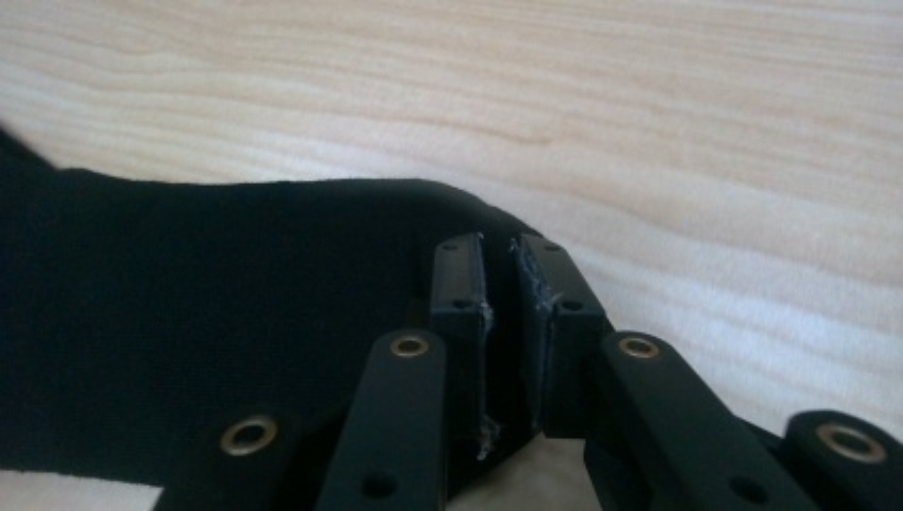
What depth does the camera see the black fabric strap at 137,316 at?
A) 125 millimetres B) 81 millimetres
A)
